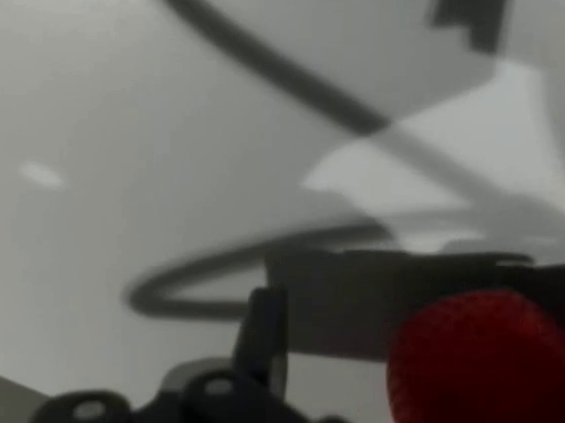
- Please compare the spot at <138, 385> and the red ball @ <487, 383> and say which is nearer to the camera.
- The red ball @ <487, 383> is closest.
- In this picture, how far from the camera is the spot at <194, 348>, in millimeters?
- Somewhere near 187 millimeters.
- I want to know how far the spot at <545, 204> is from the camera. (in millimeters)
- The depth is 162 millimeters.
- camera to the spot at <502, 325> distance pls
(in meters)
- 0.148 meters.
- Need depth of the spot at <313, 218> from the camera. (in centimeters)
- The depth is 17.0 centimeters.
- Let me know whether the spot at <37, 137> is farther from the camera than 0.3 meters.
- No.
